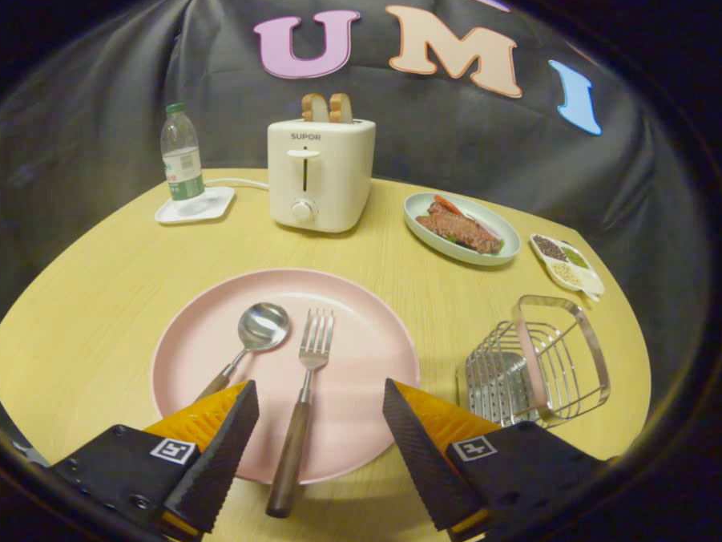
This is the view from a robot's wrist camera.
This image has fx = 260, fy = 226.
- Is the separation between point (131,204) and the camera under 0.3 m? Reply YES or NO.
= NO
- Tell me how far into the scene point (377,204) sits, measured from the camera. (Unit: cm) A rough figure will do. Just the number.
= 47
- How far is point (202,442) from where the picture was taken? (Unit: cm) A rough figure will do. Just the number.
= 6
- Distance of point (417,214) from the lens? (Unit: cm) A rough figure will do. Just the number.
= 44
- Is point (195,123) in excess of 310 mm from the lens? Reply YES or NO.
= YES
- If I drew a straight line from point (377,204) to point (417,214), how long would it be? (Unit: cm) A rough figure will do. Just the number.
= 8
